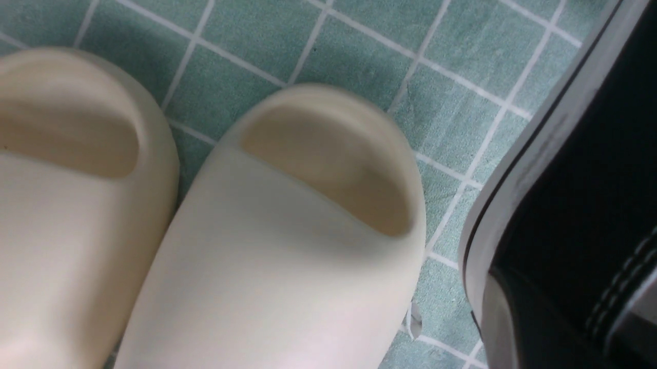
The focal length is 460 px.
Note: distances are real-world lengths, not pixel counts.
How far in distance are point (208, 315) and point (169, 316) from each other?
0.044ft

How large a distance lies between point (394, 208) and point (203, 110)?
4.03 inches

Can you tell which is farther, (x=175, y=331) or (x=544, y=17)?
(x=544, y=17)

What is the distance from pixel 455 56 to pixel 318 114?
72 millimetres

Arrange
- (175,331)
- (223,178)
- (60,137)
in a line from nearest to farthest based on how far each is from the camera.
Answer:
(175,331), (223,178), (60,137)

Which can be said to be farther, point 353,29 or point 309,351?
point 353,29

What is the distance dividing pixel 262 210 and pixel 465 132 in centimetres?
11.1

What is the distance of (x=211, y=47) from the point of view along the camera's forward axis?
0.221 m

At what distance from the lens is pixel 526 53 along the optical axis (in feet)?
0.721

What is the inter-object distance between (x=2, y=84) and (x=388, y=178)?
0.175 m

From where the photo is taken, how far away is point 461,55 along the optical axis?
221 millimetres

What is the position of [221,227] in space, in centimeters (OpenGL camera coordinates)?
(-3.9, -1.4, -16.8)

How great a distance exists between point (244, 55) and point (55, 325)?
5.44 inches

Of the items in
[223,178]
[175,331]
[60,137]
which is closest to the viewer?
[175,331]

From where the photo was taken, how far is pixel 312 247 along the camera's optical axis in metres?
0.172

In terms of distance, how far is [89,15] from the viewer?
0.720ft

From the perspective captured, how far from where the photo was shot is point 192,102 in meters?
0.224

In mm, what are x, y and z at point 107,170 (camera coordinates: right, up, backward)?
(-94, 8, -199)

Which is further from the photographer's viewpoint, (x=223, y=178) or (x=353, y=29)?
(x=353, y=29)

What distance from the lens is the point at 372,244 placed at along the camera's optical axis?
0.184m

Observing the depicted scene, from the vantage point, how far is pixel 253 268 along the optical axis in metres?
0.163

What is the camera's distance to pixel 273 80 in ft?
0.730

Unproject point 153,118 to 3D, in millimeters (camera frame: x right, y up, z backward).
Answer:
(-77, 31, -206)
